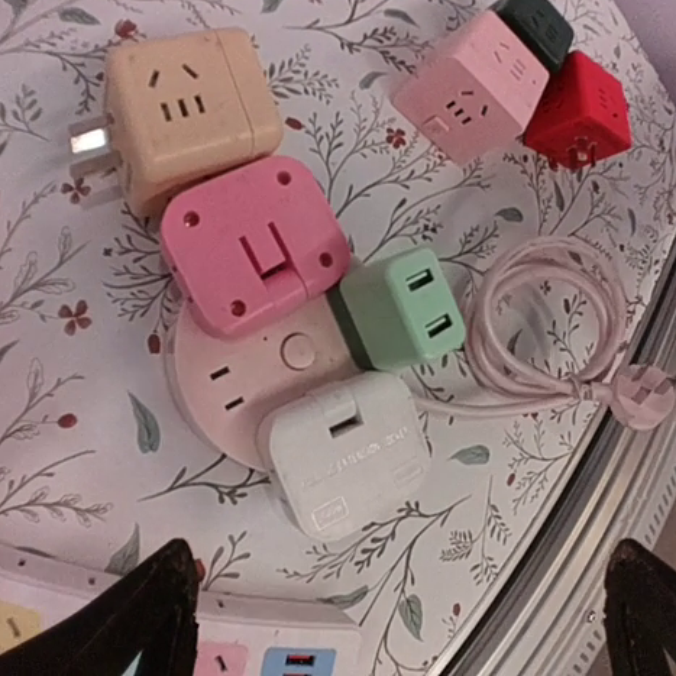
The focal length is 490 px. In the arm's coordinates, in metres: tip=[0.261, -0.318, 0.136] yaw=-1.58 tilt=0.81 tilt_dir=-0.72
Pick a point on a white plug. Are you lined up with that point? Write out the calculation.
White plug: at (345, 450)
Going straight down, the gripper lands at: (231, 477)
Gap right in the image ≈ 0.033 m
Gap up in the image ≈ 0.016 m
Image right, in the arm's axes = (cos(yaw), sin(yaw)) = (cos(-1.58), sin(-1.58)) = (-0.009, -1.000)
Image up, in the arm's axes = (-sin(yaw), cos(yaw)) = (1.000, -0.009)
Move = gap right × image right + gap up × image up = 0.033 × (-0.009, -1.000) + 0.016 × (1.000, -0.009) = (0.016, -0.033) m
Target = tip + move = (0.261, -0.318) + (0.016, -0.033) = (0.277, -0.351) m
Distance to move = √(0.016² + (-0.033)²) = 0.037 m
Lined up (within 0.02 m)? 0.037 ≥ 0.02, so no
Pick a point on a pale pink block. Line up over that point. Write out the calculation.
Pale pink block: at (471, 97)
Going straight down, the gripper lands at: (231, 477)
Gap right in the image ≈ 0.098 m
Gap up in the image ≈ 0.191 m
Image right, in the arm's axes = (cos(yaw), sin(yaw)) = (cos(-1.58), sin(-1.58)) = (-0.009, -1.000)
Image up, in the arm's axes = (-sin(yaw), cos(yaw)) = (1.000, -0.009)
Move = gap right × image right + gap up × image up = 0.098 × (-0.009, -1.000) + 0.191 × (1.000, -0.009) = (0.190, -0.100) m
Target = tip + move = (0.261, -0.318) + (0.190, -0.100) = (0.451, -0.418) m
Distance to move = √(0.190² + (-0.100)²) = 0.215 m
Lined up already (within 0.02 m)? 0.215 ≥ 0.02, so no
